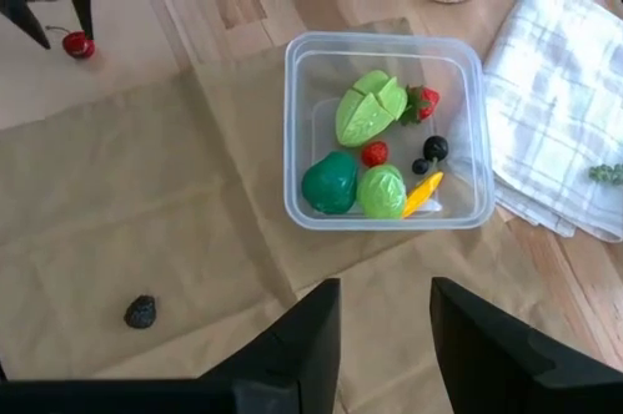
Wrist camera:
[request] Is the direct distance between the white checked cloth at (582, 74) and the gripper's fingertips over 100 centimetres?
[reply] No
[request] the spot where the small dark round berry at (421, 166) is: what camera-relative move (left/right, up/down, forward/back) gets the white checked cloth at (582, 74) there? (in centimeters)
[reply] 18.1 to the left, then 10.6 down, then 4.5 back
